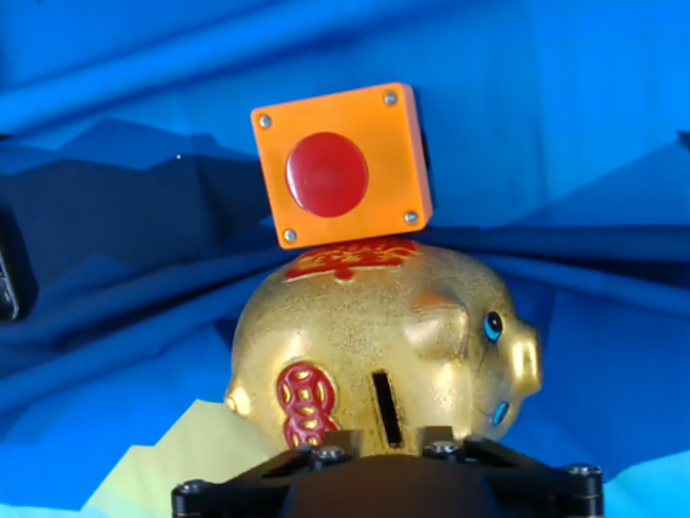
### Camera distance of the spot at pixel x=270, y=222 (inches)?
16.2 in

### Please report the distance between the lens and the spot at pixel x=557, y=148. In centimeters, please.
35.9 cm

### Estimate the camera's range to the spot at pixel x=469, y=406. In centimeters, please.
28.9 cm

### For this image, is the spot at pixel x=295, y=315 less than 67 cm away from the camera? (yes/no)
yes

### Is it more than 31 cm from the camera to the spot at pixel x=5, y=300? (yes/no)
yes

